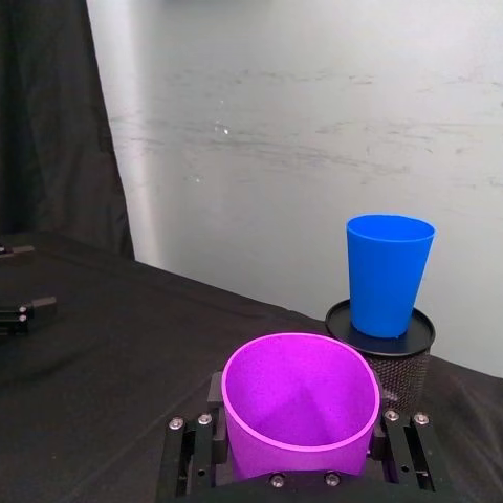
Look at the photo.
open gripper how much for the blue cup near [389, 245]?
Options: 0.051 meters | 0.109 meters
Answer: 0.051 meters
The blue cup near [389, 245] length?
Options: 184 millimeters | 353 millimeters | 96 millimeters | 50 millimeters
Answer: 96 millimeters
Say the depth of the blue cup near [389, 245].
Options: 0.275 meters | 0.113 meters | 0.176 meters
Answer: 0.275 meters
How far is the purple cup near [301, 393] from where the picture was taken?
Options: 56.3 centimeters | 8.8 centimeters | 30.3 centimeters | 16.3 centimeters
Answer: 16.3 centimeters
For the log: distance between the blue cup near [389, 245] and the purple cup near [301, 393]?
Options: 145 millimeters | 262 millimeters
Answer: 145 millimeters
